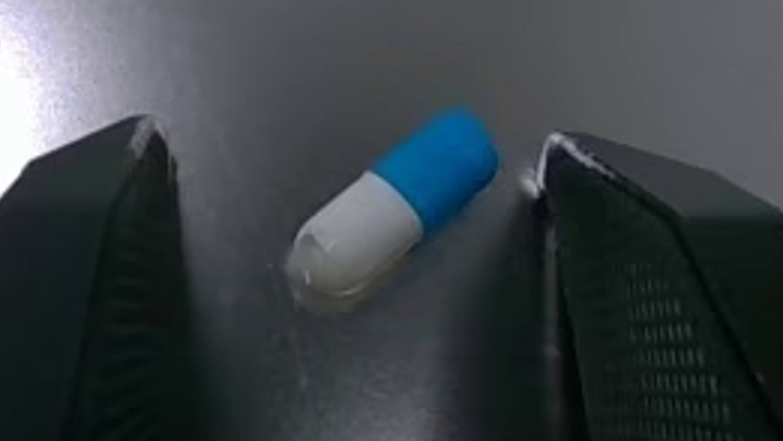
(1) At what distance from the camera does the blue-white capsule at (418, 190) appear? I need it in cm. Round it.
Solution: The camera is 10cm from the blue-white capsule at (418, 190).
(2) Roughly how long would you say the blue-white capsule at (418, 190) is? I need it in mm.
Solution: I make the blue-white capsule at (418, 190) about 22mm.
